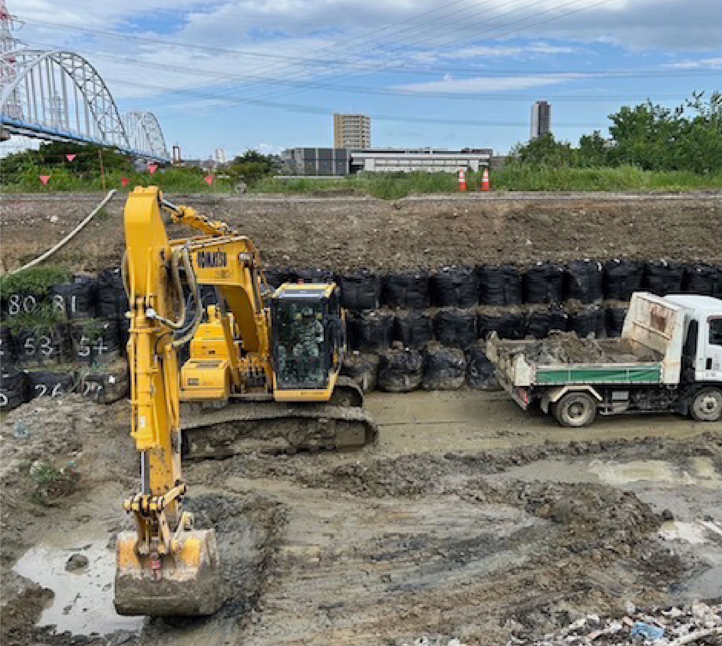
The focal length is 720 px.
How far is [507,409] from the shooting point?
12.9m

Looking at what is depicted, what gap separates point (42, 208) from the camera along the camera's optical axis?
18.5 metres

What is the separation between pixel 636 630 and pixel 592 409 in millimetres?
5992

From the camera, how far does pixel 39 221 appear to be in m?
17.8

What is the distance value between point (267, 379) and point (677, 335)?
21.5ft

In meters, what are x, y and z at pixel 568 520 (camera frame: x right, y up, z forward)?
(2.34, -2.23, 8.13)

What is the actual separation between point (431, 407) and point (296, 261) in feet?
17.8

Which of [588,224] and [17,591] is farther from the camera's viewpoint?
[588,224]

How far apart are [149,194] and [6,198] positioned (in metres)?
15.5

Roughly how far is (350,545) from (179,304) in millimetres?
3338

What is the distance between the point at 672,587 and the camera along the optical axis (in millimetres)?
6996

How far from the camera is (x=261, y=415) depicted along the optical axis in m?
10.6

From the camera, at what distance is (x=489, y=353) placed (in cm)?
1279

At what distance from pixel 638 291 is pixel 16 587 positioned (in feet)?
41.6

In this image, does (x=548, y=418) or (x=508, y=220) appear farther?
(x=508, y=220)

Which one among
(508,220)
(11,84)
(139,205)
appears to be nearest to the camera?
(139,205)

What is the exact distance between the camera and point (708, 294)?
14.8 metres

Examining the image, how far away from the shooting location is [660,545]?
7.70 metres

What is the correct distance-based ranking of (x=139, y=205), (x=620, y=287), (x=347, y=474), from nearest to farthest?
(x=139, y=205), (x=347, y=474), (x=620, y=287)

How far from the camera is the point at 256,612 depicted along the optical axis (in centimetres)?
661

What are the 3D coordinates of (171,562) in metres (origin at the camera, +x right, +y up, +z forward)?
(-1.58, -2.00, 6.02)

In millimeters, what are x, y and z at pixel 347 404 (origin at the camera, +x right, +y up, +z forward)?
(-216, -1341, 11797)

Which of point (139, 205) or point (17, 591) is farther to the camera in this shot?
point (17, 591)
